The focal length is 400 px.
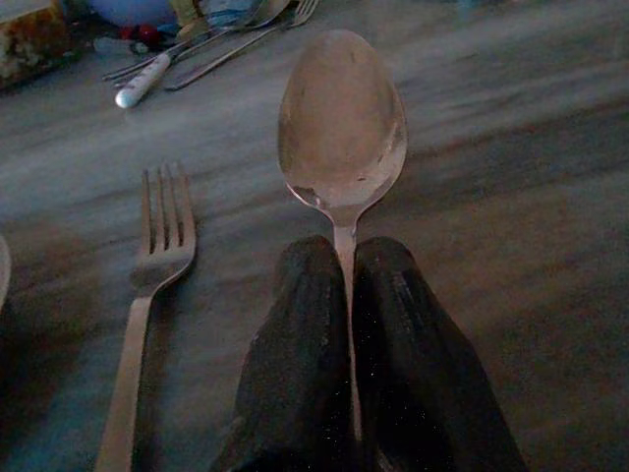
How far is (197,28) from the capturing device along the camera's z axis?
351 millimetres

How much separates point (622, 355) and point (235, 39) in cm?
33.2

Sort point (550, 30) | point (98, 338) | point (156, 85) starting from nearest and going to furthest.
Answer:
1. point (98, 338)
2. point (550, 30)
3. point (156, 85)

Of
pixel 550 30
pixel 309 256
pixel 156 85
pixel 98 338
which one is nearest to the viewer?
pixel 309 256

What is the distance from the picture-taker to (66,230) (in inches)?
6.77

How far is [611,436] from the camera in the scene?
0.083m

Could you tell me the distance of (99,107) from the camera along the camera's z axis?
0.282 metres

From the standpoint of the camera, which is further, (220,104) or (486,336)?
(220,104)

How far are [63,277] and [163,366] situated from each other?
0.065 meters

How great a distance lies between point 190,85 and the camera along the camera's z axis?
10.77 inches

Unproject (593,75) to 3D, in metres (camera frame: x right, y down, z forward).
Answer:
(0.129, -0.072, 0.183)

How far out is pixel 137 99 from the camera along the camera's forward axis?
268 millimetres

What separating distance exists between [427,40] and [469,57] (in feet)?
0.133

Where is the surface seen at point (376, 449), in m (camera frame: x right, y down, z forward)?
(0.011, 0.039, 0.071)

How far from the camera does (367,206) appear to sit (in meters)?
0.130

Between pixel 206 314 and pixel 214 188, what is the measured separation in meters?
0.069

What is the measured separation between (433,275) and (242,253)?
2.57 inches

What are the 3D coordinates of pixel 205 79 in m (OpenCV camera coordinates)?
(-0.075, -0.106, 0.276)

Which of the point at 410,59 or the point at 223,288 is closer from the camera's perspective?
the point at 223,288

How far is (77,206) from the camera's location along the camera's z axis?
0.609 feet

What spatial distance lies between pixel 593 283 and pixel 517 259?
0.020 metres

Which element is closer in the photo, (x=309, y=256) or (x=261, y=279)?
(x=309, y=256)

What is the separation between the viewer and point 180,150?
0.208m
